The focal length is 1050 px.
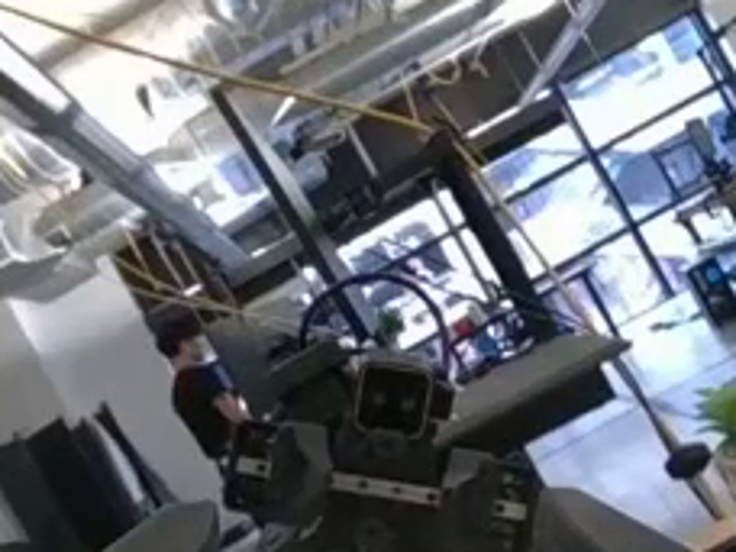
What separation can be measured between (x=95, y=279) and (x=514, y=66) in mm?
2324

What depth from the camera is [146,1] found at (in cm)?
452.9

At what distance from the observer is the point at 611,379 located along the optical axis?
4.330ft

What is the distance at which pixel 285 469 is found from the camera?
586 mm

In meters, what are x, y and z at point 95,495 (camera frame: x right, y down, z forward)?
(-1.212, 0.974, 4.515)

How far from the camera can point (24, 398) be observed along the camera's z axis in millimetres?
4761

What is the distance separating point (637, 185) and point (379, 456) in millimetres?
4668

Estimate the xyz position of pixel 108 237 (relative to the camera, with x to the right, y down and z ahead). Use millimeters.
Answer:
(-1251, -182, 4976)

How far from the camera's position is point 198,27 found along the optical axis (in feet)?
15.087

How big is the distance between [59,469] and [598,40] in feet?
10.852

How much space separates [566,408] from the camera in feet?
4.304

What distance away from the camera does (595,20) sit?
5.374 m

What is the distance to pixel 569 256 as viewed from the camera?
5.050 m

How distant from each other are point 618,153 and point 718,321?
3.030 feet

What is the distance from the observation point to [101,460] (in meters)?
4.582

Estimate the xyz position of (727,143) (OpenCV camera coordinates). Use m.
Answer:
(1.654, -0.602, 5.039)
